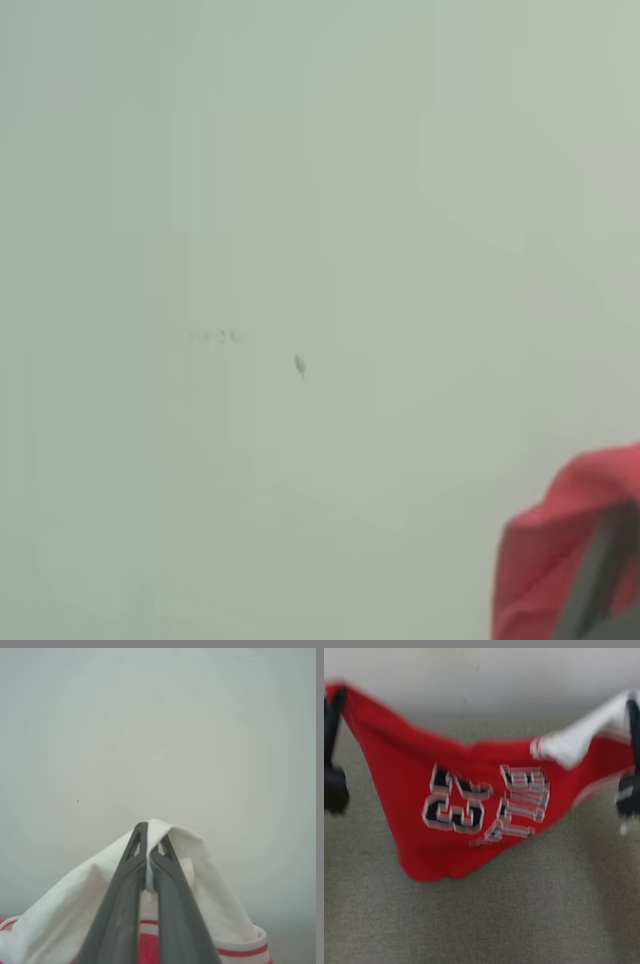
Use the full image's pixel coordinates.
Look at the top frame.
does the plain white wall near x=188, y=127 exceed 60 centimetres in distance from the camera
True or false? False
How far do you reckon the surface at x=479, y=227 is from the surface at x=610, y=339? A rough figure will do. 9 centimetres
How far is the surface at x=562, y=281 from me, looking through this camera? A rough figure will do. 48 centimetres
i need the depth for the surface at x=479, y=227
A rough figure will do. 48 centimetres
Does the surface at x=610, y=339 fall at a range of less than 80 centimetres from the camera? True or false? True
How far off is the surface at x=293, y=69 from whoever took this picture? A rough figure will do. 46 centimetres
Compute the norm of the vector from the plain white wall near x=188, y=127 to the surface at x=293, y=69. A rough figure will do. 5 centimetres
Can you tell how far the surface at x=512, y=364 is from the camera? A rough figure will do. 48 centimetres
